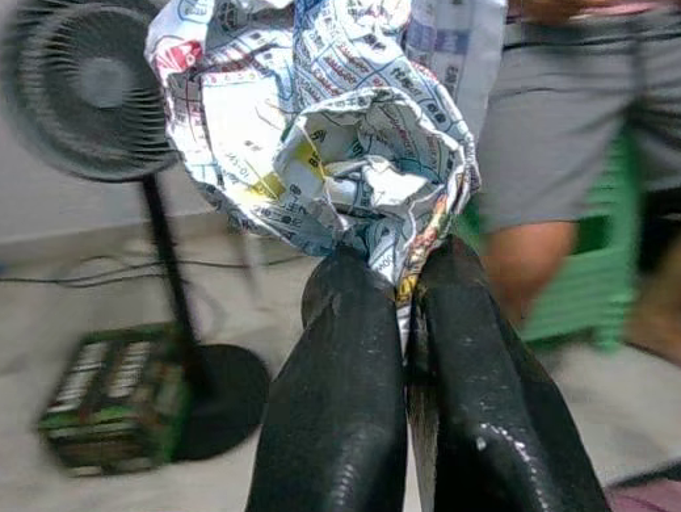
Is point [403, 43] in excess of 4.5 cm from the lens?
yep

